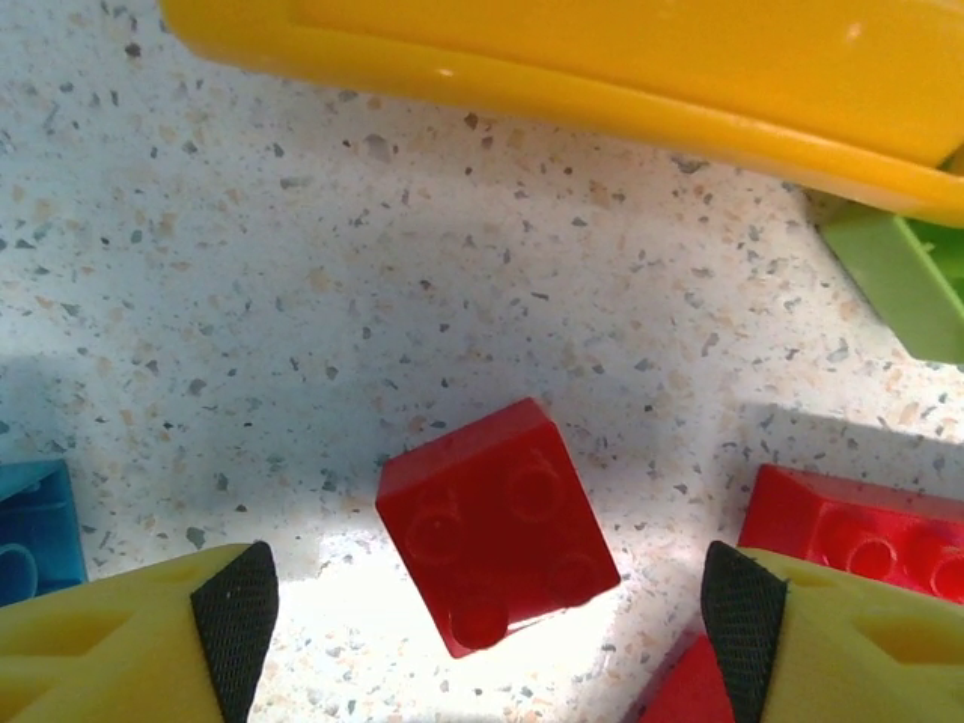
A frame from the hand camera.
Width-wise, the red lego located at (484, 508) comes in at 31 mm.
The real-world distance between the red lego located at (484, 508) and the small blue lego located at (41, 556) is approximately 81 mm.
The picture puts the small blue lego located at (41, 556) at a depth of 104 mm.
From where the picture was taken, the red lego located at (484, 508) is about 93 mm away.
